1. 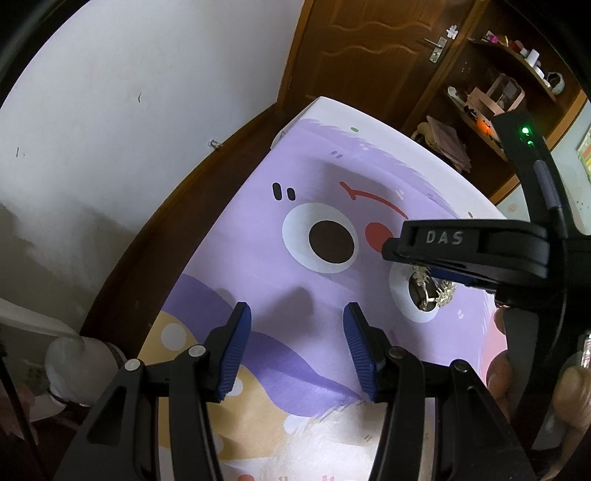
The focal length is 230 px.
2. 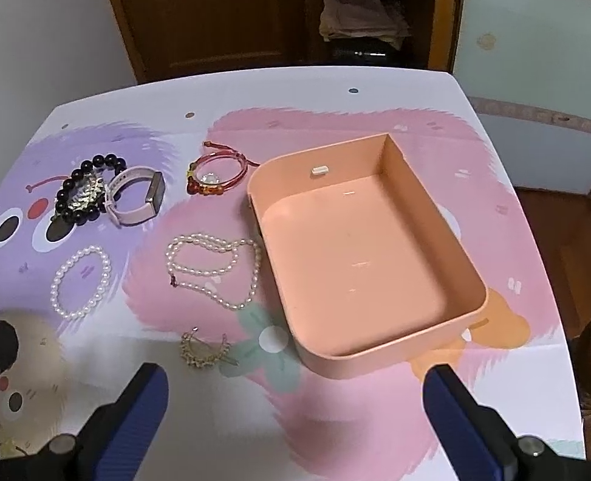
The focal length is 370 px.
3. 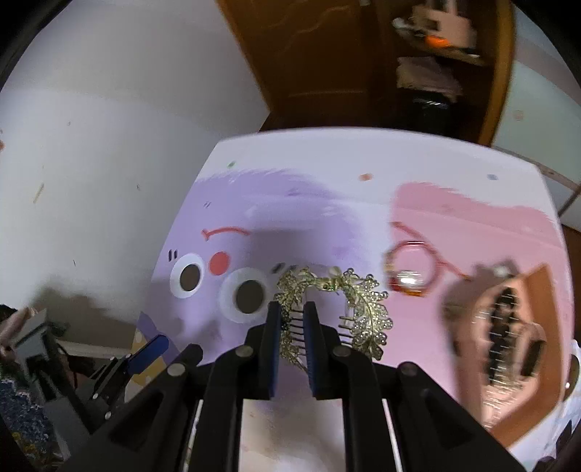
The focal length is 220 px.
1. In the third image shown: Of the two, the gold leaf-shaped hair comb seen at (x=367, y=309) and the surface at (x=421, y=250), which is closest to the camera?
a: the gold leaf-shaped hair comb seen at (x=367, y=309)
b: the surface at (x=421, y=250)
a
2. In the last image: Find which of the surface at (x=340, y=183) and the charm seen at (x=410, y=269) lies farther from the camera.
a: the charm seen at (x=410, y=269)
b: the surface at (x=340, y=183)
b
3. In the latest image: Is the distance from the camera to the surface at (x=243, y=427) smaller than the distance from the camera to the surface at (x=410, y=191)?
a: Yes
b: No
a
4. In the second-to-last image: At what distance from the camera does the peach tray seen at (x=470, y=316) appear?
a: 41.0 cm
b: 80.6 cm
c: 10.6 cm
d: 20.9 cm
d
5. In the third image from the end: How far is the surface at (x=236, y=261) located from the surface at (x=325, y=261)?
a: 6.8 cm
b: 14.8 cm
a
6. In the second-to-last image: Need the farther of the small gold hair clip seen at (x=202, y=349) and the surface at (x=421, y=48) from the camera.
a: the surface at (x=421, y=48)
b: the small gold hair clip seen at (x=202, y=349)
a
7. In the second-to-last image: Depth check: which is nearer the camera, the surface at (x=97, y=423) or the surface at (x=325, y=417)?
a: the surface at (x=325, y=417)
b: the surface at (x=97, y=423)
b
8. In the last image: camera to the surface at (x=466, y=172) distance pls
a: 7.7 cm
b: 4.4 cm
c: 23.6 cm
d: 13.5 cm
c
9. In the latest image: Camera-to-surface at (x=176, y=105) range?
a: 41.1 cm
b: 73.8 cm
b
